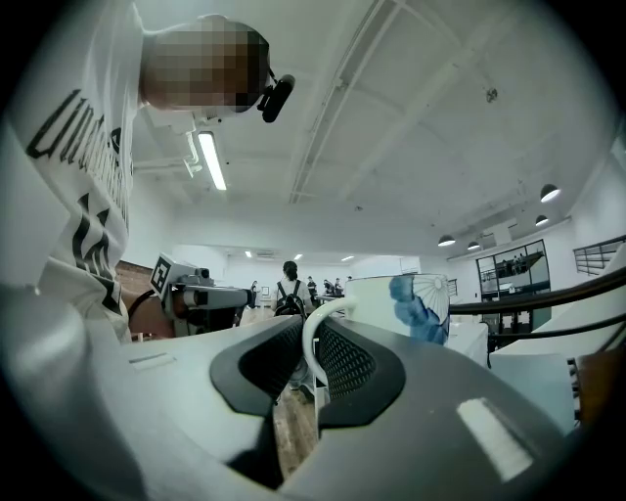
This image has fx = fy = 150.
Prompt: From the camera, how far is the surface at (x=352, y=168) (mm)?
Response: It's roughly 2902 millimetres from the lens.

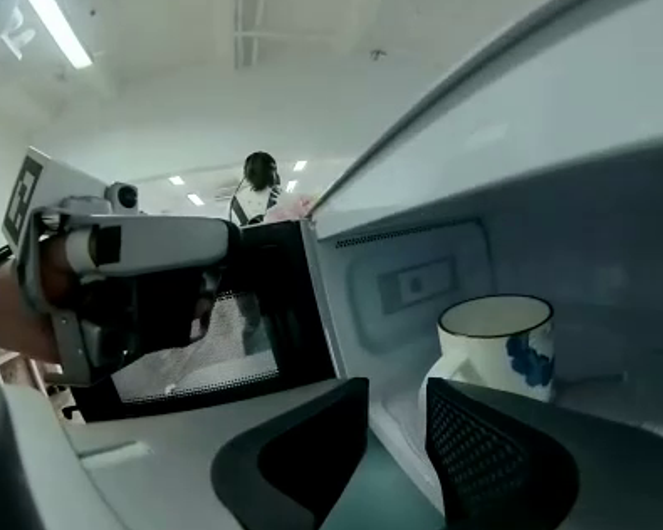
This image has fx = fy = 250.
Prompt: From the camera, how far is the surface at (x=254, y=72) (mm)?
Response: It's roughly 2808 millimetres from the lens.

